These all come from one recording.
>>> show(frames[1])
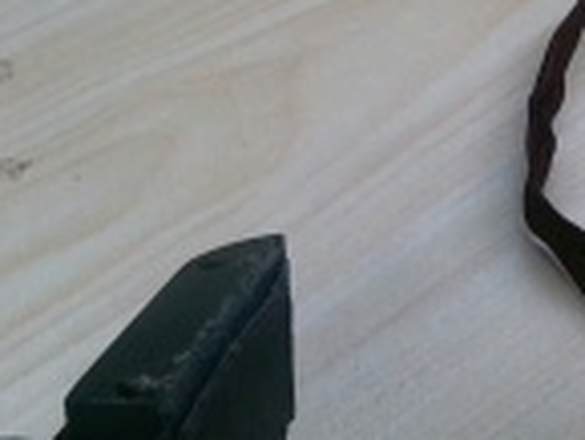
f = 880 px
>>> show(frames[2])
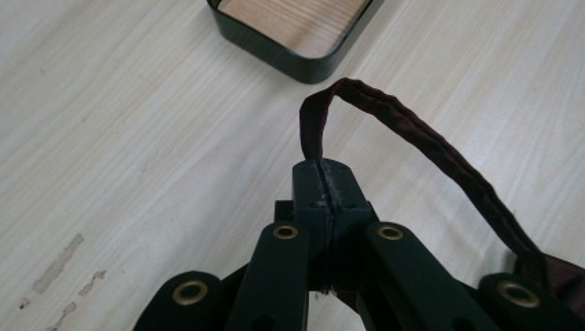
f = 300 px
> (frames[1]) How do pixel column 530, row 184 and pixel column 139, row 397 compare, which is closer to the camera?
Pixel column 139, row 397
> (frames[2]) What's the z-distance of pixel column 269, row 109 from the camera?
~20.5 cm
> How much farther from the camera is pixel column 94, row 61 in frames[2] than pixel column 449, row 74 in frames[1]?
3.4 cm
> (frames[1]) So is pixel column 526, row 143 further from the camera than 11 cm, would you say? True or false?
True
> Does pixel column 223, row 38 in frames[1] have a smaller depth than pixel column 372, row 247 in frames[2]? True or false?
False
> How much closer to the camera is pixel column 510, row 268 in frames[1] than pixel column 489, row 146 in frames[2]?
4.2 cm
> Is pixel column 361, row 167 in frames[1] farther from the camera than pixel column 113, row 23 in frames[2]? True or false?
False
